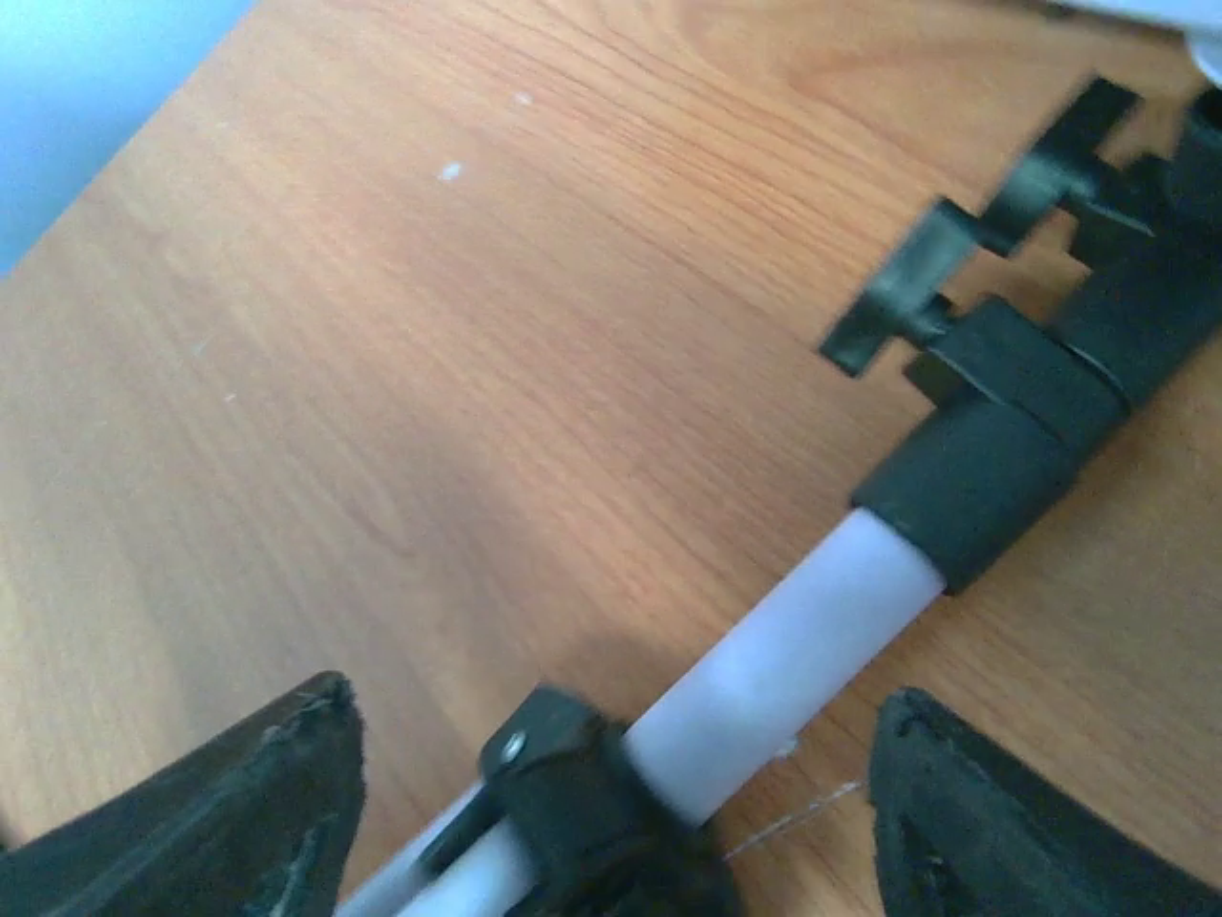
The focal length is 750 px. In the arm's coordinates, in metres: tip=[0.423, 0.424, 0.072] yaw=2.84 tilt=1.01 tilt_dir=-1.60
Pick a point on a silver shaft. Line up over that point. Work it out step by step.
Silver shaft: pixel (802, 652)
Where the gripper would land: (702, 736)
Offset right in the picture: about 0.017 m
Offset up in the picture: about 0.013 m
Picture right, in the arm's axes = (cos(yaw), sin(yaw)) = (cos(2.84), sin(2.84)) = (-0.955, 0.297)
Picture up, in the arm's axes = (-sin(yaw), cos(yaw)) = (-0.297, -0.955)
Move = offset right * picture right + offset up * picture up = 0.017 * (-0.955, 0.297) + 0.013 * (-0.297, -0.955) = (-0.020, -0.007) m
New position = tip + move = (0.423, 0.424) + (-0.020, -0.007) = (0.403, 0.417) m
Length of the move = sqrt((-0.020)^2 + (-0.007)^2) = 0.021 m
Lined up before the move (within 0.02 m)? 0.021 >= 0.02, so no
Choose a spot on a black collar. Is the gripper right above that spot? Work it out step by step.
Black collar: pixel (993, 461)
Where the gripper would land: (702, 736)
Offset right in the picture: about 0.051 m
Offset up in the picture: about 0.040 m
Picture right, in the arm's axes = (cos(yaw), sin(yaw)) = (cos(2.84), sin(2.84)) = (-0.955, 0.297)
Picture up, in the arm's axes = (-sin(yaw), cos(yaw)) = (-0.297, -0.955)
Move = offset right * picture right + offset up * picture up = 0.051 * (-0.955, 0.297) + 0.040 * (-0.297, -0.955) = (-0.061, -0.023) m
New position = tip + move = (0.423, 0.424) + (-0.061, -0.023) = (0.362, 0.401) m
Length of the move = sqrt((-0.061)^2 + (-0.023)^2) = 0.065 m
Lined up (within 0.02 m)? 0.065 >= 0.02, so no
